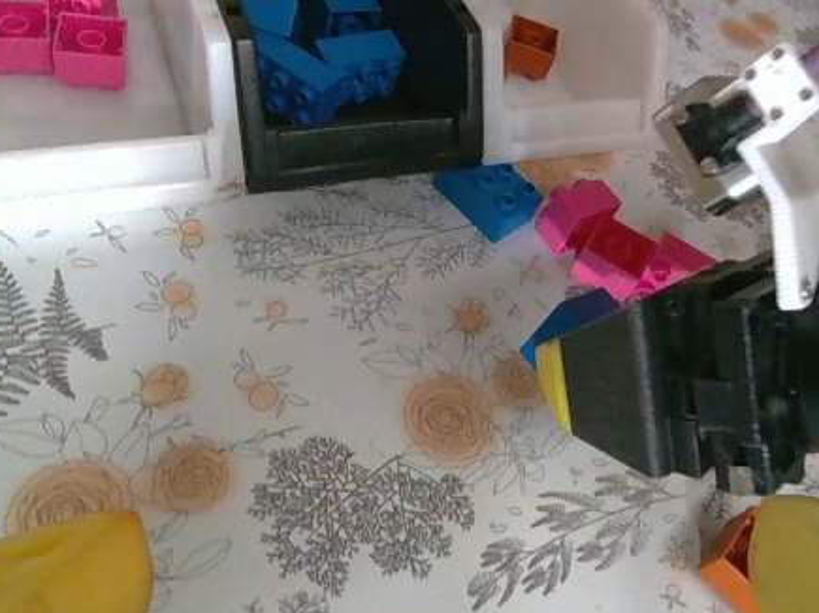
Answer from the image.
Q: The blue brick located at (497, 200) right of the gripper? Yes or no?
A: yes
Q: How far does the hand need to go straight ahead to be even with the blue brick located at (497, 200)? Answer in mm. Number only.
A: 278
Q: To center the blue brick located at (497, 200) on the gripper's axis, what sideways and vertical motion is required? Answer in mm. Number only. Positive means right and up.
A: (28, -57)
